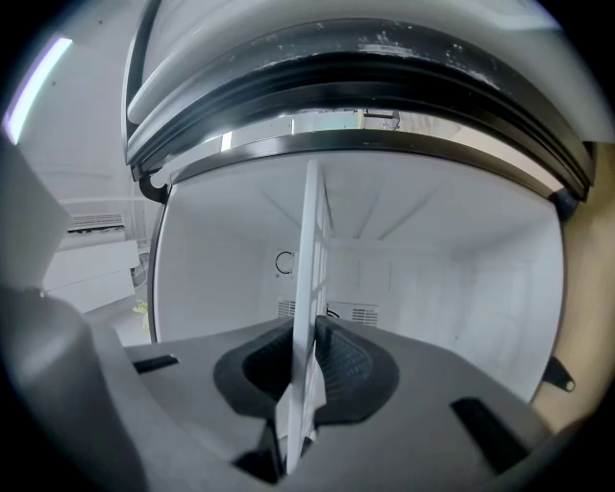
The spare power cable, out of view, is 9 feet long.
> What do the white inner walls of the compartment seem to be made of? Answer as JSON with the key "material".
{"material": "plastic"}
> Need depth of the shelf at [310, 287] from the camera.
about 8.7 centimeters
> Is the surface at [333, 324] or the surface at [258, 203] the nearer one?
the surface at [333, 324]
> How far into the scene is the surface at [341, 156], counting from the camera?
about 8.9 centimeters
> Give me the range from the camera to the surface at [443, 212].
about 12.2 centimeters
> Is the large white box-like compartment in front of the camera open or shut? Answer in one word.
Open
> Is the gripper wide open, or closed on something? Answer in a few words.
Closed on something
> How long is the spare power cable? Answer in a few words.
9 feet
